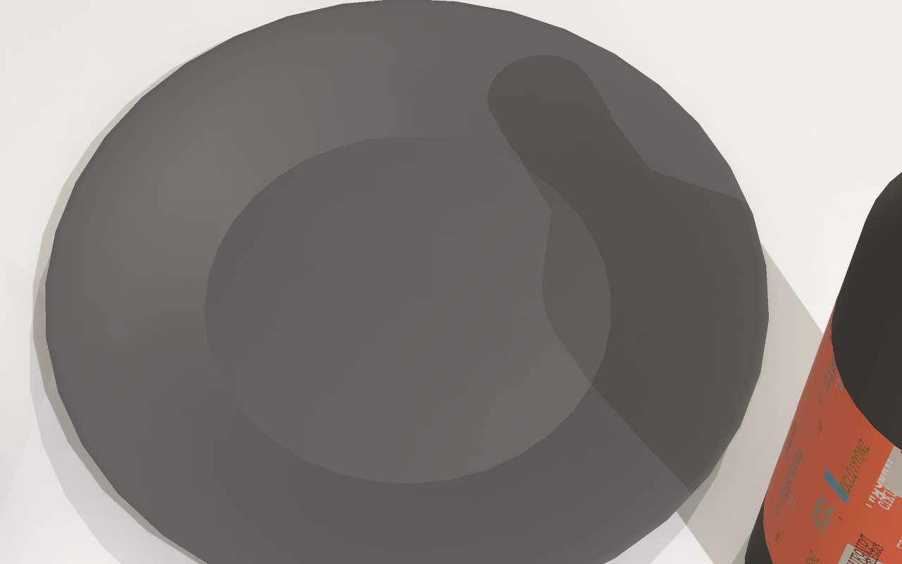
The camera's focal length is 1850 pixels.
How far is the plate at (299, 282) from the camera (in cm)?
63.1
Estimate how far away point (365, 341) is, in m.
0.638
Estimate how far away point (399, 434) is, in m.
0.619
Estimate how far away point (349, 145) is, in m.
0.682
